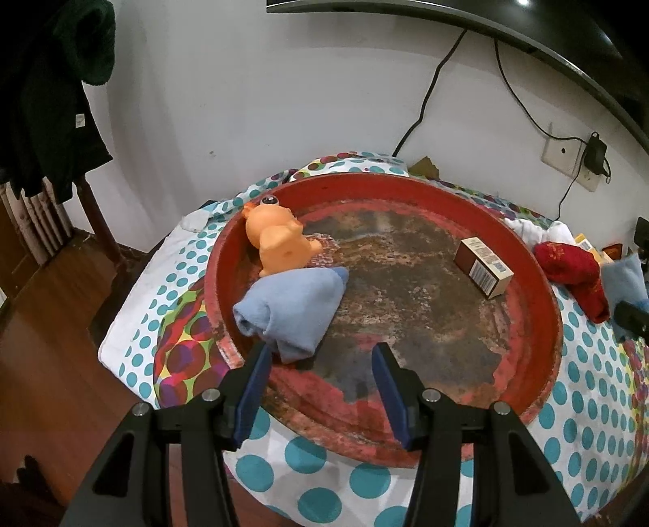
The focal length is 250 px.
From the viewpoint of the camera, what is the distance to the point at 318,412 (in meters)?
0.126

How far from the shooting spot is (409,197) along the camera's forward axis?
28.6 centimetres

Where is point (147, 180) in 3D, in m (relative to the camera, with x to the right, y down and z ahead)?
(-0.553, -0.316, 0.607)

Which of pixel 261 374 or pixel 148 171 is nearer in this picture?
pixel 261 374

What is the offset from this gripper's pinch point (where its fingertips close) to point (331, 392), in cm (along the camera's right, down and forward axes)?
(0.7, 3.2, 0.5)

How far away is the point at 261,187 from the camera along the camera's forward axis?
0.455 m

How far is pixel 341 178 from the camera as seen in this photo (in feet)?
0.906

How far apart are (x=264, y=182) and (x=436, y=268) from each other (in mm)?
372

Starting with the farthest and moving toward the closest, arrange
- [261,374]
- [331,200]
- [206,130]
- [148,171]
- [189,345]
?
[148,171] → [206,130] → [331,200] → [189,345] → [261,374]

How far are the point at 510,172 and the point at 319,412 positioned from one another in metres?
0.459

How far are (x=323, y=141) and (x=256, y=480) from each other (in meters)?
0.473

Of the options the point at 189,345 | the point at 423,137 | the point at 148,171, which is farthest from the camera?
the point at 148,171

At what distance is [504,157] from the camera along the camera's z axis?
298mm

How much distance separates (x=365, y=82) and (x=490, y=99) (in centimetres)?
20.6

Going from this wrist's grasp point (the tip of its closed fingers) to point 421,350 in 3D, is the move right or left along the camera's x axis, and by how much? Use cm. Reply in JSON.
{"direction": "right", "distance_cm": 6.9}

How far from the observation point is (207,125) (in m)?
0.436

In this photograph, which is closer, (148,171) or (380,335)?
(380,335)

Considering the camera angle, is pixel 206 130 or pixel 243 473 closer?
pixel 243 473

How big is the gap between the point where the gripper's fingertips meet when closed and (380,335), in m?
0.053

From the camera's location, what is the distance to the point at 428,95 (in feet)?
0.915

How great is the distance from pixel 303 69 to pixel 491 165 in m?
0.359

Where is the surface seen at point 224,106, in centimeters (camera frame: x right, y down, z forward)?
(-19.7, -35.7, 39.4)

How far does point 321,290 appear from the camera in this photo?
0.153 meters

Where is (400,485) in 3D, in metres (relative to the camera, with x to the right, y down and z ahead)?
(0.043, 0.110, 0.094)

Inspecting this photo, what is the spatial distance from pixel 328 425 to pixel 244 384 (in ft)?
0.209

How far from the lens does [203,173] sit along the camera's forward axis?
0.533 meters

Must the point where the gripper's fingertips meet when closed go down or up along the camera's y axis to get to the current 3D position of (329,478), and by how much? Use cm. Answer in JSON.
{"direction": "down", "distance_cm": 6.9}
